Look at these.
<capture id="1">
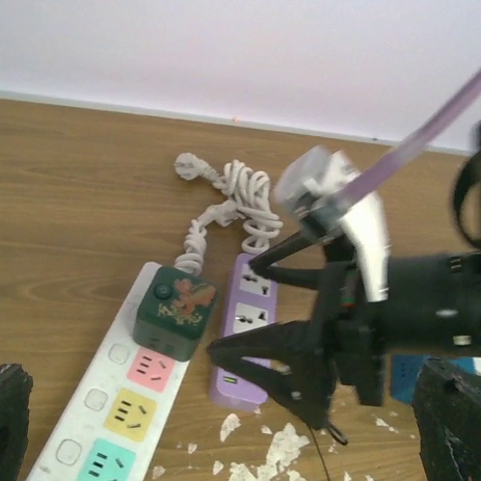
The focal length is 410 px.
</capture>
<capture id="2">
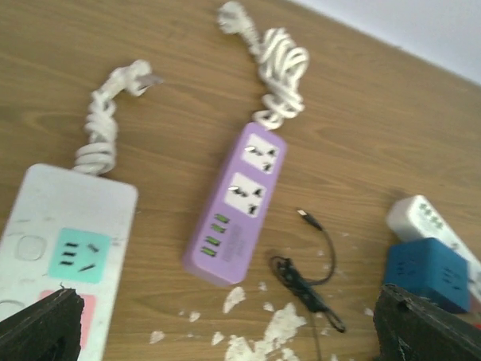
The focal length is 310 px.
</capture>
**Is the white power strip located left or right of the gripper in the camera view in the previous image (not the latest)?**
left

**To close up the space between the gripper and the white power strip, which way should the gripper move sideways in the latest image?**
left

